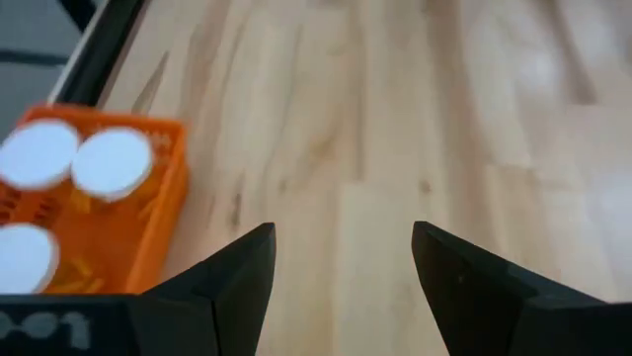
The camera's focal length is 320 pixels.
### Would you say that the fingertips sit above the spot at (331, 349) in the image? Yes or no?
Yes

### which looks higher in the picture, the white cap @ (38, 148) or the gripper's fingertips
The white cap @ (38, 148)

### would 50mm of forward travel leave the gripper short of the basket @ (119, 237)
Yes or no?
Yes

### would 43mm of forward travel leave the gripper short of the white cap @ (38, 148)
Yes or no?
Yes

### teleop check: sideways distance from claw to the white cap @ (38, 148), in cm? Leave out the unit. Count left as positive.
18.0

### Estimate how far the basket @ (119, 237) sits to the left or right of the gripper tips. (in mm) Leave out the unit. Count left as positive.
159

